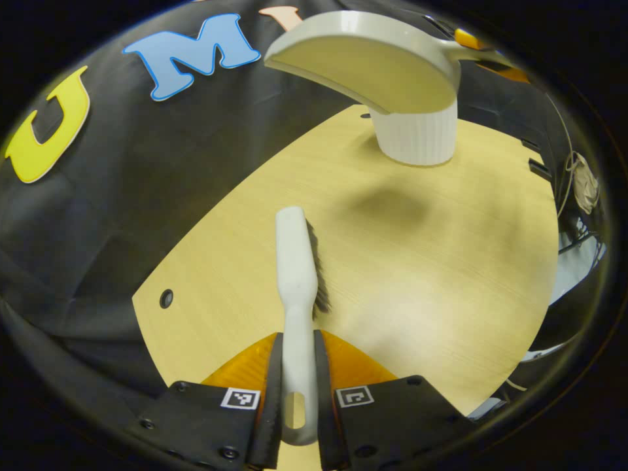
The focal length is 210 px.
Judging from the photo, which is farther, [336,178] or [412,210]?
[336,178]

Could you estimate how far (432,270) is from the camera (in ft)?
0.83

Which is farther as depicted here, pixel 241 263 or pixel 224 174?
pixel 224 174

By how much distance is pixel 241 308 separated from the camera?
0.953ft

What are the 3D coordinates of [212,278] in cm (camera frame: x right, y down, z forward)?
(-18.3, 8.8, 34.0)

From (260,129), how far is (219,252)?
36.5 cm

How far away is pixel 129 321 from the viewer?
362 mm

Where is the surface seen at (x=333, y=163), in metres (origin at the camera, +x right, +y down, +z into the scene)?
(0.047, -0.188, 0.452)

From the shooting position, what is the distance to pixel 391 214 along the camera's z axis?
32.6 centimetres

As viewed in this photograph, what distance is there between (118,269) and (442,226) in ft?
2.19

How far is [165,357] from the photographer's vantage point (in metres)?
0.25

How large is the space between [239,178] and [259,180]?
57mm

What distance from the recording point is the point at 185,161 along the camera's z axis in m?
0.36

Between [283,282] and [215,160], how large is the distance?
0.40m

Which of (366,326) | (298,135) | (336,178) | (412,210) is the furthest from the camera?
(298,135)

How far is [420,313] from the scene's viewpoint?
0.23m

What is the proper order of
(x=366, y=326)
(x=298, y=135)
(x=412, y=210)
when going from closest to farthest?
(x=366, y=326), (x=412, y=210), (x=298, y=135)

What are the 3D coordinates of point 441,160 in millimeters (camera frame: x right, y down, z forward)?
(267, -175, 348)

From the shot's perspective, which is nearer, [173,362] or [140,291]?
[173,362]

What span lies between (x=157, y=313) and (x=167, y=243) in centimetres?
19.2

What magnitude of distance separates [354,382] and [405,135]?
41.4cm

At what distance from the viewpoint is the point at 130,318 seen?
365mm

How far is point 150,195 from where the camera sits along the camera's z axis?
33.6 centimetres
